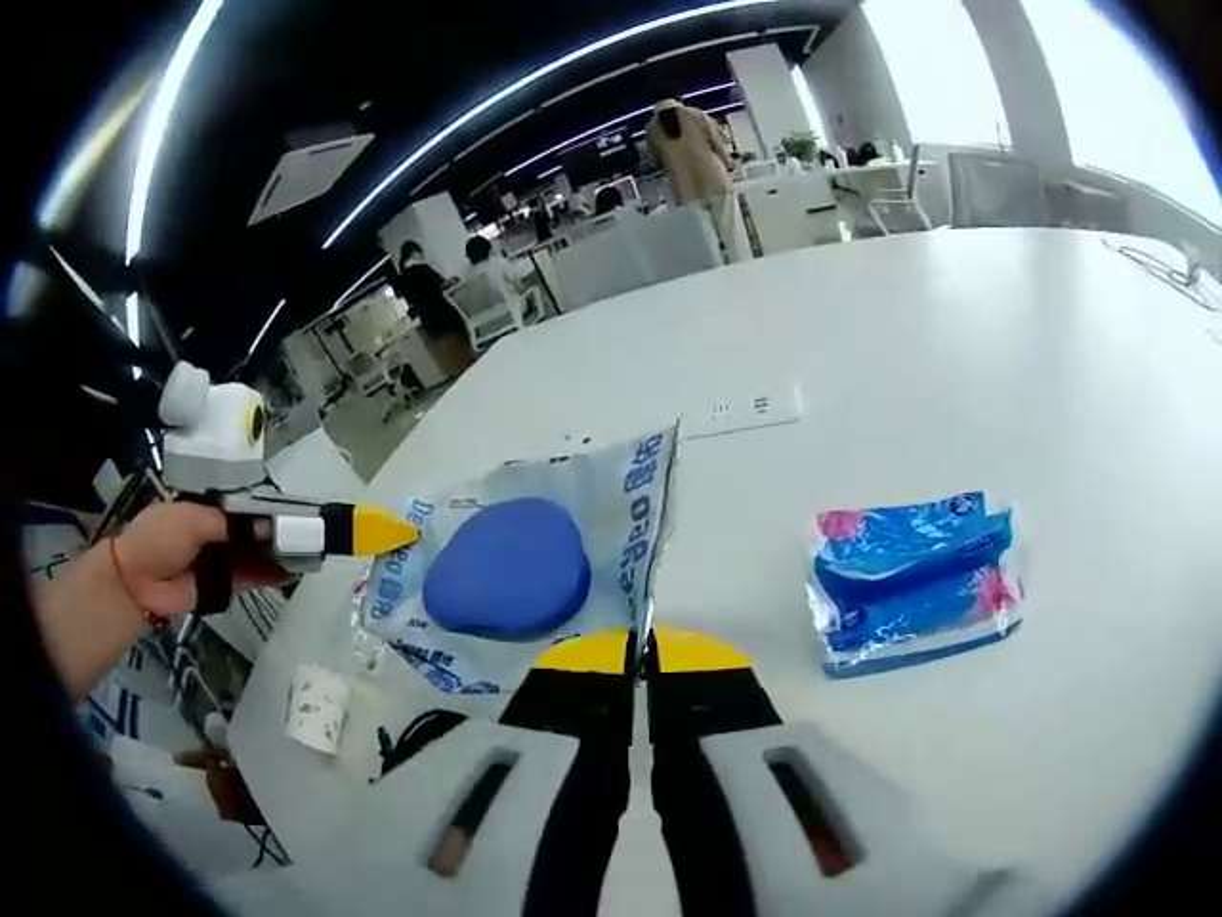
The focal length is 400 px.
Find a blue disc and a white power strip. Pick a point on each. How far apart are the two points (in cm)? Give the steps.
Blue disc: pixel (506, 577), depth: about 16.6 cm
White power strip: pixel (766, 405), depth: about 38.8 cm
Difference across the image: about 21.4 cm
Depth difference = 38.8 - 16.6 = 22.2 cm
Total distance = sqrt(difference across the image^2 + depth difference^2) = sqrt(21.4^2 + 22.2^2) = 30.8 cm
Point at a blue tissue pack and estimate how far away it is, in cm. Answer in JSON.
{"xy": [913, 583], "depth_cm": 17.7}
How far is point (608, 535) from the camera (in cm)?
15.4
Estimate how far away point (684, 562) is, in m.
0.283
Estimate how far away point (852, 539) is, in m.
0.225
